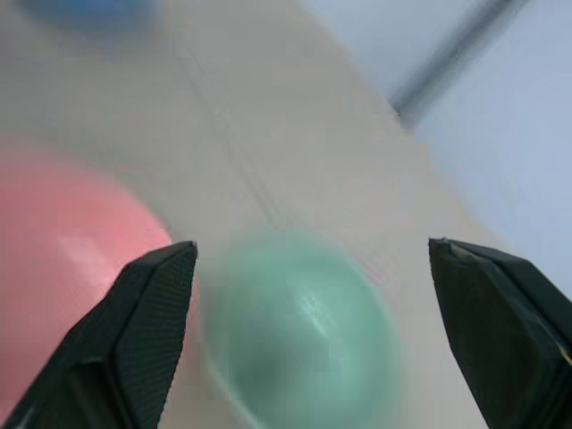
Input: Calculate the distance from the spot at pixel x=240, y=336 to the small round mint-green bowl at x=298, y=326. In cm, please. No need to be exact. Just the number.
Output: 5
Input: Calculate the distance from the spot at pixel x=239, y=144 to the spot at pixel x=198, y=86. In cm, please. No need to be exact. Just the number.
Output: 8
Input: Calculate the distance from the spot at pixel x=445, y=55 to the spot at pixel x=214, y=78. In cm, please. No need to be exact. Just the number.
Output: 58
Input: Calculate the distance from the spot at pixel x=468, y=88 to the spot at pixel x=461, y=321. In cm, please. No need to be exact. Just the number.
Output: 79
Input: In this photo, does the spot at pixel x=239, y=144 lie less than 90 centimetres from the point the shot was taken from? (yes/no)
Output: yes
